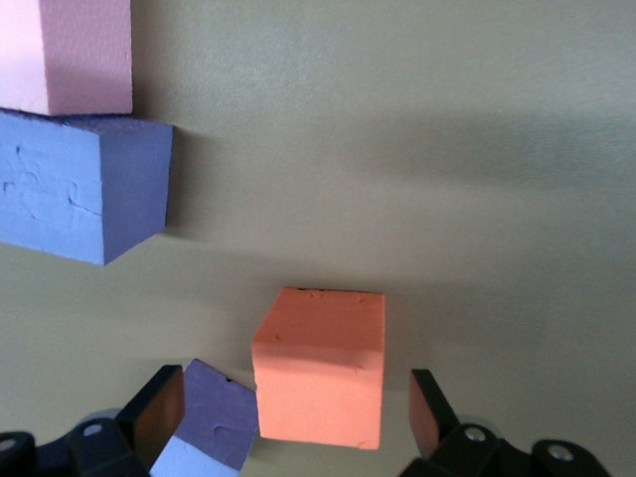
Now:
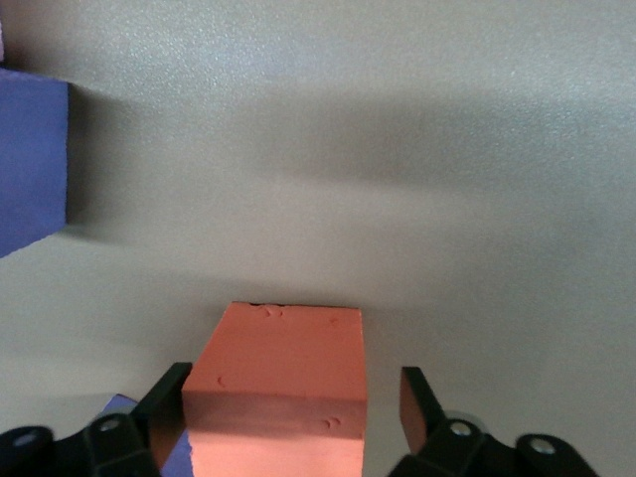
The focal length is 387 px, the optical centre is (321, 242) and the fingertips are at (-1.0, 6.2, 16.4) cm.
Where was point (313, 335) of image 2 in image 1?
[346, 310]
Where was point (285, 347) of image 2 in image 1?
[324, 318]
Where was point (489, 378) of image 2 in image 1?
[493, 354]
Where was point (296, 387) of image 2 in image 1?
[332, 343]
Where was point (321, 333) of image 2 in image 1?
[352, 309]
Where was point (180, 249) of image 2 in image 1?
[246, 245]
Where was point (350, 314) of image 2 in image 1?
[375, 297]
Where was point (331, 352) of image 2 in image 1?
[359, 322]
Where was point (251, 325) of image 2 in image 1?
[299, 303]
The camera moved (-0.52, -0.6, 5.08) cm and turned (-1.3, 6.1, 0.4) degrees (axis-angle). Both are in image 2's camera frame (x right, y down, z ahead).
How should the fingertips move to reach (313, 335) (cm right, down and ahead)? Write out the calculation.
Match in image 1: (346, 310)
Lens distortion: small
Without the rotation = (346, 310) rotated by (1.3, -6.1, -0.4) degrees = (305, 301)
Shift in y = 301 − 335 = -34 px
Pixels from centre = 301 − 242 = 59 px
Depth = (focal length × move down − pixels from centre × move ahead) ÷ shift = (387 × (-0.6) − 59 × 5.08) ÷ (-34) = (-232.2 − 299.72) ÷ (-34) = -531.92 ÷ (-34) = 15.6 cm
Right of the camera = (x − centre x) × depth ÷ focal length = (313 − 321) × 15.6 ÷ 387 = -0.3 cm
Down from the camera = (y − centre y) × depth ÷ focal length = (335 − 242) × 15.6 ÷ 387 = 3.7 cm
Offset = (right, down, depth) − fingertips = (-0.3, 3.7, 15.6) − (-1.0, 6.2, 16.4) = (0.7, -2.5, -0.8) cm
Is that point where the fingertips would close? no
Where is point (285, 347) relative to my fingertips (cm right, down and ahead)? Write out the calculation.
Match in image 1: (324, 318)
Lens distortion: small
Without the rotation = (324, 318) rotated by (1.3, -6.1, -0.4) degrees = (283, 309)
Shift in y = 309 − 347 = -38 px
Pixels from centre = 309 − 242 = 67 px
Depth = (focal length × move down − pixels from centre × move ahead) ÷ shift = (387 × (-0.6) − 67 × 5.08) ÷ (-38) = (-232.2 − 340.36) ÷ (-38) = -572.56 ÷ (-38) = 15.1 cm
Right of the camera = (x − centre x) × depth ÷ focal length = (285 − 321) × 15.1 ÷ 387 = -1.4 cm
Down from the camera = (y − centre y) × depth ÷ focal length = (347 − 242) × 15.1 ÷ 387 = 4.1 cm
Offset = (right, down, depth) − fingertips = (-1.4, 4.1, 15.1) − (-1.0, 6.2, 16.4) = (-0.4, -2.1, -1.3) cm
Is that point where the fingertips would close? no
